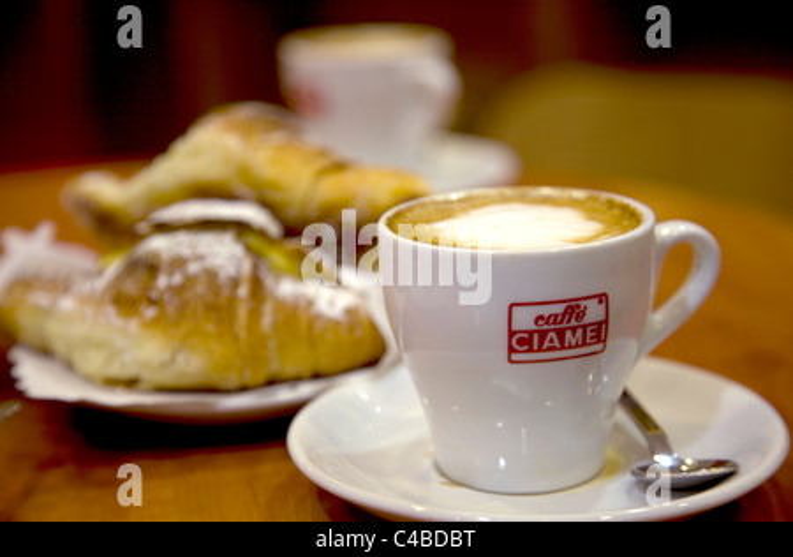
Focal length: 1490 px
**Tell me the distance between the camera and the cup rim at column 504, row 252.
[A] 443 millimeters [B] 209 millimeters**
A

**Say the depth of the white cappuccino cup at column 529, row 321.
[A] 293 millimeters [B] 450 millimeters**
B

**Does the camera see the pastry with icing sugar at column 240, row 173 at a greater distance than the spot at pixel column 152, row 337?
[A] No [B] Yes**
B

**What depth would a depth sensor at the camera report for the spot at pixel column 259, row 166?
[A] 171 millimeters [B] 412 millimeters [C] 639 millimeters [D] 266 millimeters**
C

**how far away is the spot at pixel column 545, row 349 from the camera in this shot
[A] 270 millimeters [B] 1278 millimeters [C] 453 millimeters [D] 761 millimeters**
C

